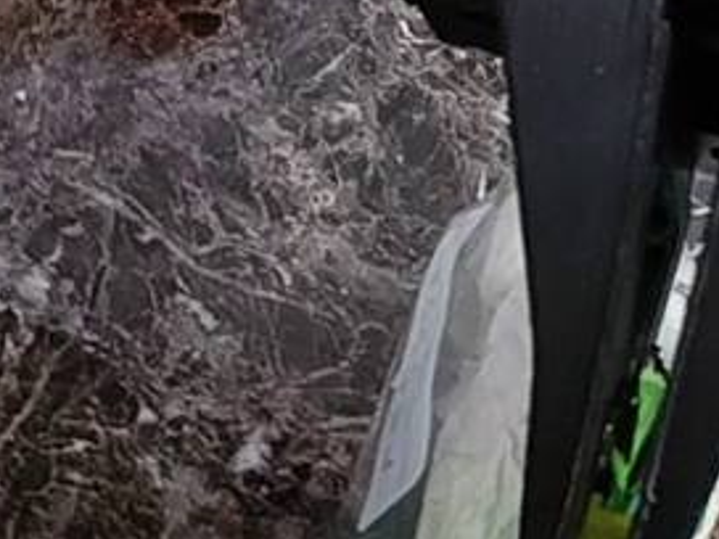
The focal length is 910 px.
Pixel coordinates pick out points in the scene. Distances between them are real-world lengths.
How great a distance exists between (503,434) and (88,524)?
132mm

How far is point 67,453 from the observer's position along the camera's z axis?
0.231 m

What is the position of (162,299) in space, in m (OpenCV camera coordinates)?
(-0.059, 0.009, 0.266)

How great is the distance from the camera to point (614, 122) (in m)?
0.096

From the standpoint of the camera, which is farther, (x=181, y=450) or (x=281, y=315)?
(x=281, y=315)

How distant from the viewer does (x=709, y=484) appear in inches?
3.79

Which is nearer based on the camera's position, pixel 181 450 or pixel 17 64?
pixel 181 450

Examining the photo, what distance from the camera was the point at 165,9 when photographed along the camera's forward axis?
0.338 metres

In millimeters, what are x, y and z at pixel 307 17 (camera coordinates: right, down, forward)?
(-22, -102, 360)

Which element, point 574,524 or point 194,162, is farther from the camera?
point 194,162

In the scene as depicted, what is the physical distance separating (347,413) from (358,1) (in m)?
0.193

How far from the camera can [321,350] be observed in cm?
27.2

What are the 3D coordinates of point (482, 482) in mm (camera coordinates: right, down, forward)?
(18, 32, 132)

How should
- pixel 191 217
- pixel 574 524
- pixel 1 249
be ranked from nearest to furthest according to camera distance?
pixel 574 524, pixel 1 249, pixel 191 217

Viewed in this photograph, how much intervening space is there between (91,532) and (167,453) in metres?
0.031

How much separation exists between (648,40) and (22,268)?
0.695 feet

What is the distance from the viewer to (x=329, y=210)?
305mm

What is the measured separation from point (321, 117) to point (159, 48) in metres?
0.066

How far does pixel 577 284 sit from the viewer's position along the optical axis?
0.328ft

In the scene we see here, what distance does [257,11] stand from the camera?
0.353 m

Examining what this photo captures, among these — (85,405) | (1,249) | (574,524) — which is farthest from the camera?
(1,249)

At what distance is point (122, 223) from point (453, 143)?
130 mm

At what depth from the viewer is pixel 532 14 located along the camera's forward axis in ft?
0.327
